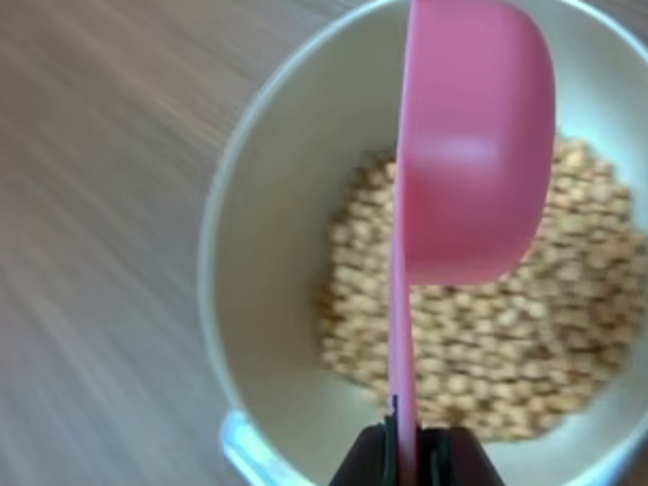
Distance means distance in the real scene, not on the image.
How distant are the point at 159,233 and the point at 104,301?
0.177ft

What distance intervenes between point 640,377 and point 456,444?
136 mm

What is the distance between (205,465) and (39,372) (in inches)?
5.69

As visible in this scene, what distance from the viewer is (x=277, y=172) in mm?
262

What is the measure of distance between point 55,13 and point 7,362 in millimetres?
247

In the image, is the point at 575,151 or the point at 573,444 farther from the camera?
the point at 575,151

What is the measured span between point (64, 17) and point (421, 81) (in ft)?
1.481

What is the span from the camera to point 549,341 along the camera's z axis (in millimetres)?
226

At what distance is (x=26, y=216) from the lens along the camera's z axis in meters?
0.486

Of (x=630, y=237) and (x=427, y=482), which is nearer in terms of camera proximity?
(x=427, y=482)

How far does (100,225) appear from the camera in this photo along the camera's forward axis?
444 mm

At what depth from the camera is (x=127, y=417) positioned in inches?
15.72

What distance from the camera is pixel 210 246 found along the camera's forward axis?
0.819 ft

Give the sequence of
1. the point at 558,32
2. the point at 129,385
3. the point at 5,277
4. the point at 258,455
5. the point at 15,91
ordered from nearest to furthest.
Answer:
the point at 558,32 → the point at 258,455 → the point at 129,385 → the point at 5,277 → the point at 15,91

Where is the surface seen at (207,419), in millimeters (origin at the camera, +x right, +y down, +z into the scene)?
(-58, 90, 368)

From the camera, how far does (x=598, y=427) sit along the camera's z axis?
0.200 m

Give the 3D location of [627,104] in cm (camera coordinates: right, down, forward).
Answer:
(9.3, -4.2, 19.6)

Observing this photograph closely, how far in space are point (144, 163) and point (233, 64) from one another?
8.3 cm

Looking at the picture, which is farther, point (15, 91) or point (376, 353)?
point (15, 91)

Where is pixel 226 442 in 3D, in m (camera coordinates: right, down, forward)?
(-0.044, 0.094, 0.339)

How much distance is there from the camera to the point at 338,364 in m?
0.262

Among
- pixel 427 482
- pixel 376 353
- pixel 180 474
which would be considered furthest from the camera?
pixel 180 474

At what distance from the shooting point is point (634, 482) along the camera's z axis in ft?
0.818
